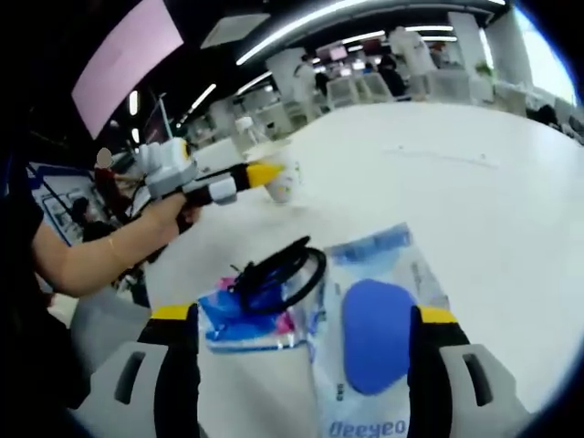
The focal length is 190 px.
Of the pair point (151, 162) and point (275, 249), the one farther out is point (275, 249).
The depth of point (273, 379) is 0.142 m.
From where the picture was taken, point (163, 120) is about 0.441 m away.
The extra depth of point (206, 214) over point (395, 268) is 0.317 m.
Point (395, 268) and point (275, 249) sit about 0.173 m from each other.
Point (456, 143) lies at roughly 0.313 m from the camera.
